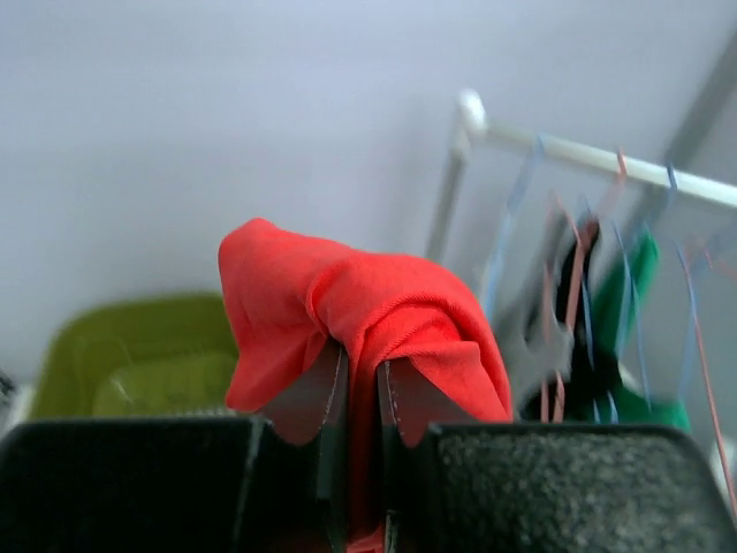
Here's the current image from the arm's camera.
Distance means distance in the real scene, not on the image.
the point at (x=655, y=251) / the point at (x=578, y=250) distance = 4.8 in
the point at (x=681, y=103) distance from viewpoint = 28.9 in
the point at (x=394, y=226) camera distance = 30.0 in
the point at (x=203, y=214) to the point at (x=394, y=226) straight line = 11.9 in
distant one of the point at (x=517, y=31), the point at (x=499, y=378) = the point at (x=517, y=31)
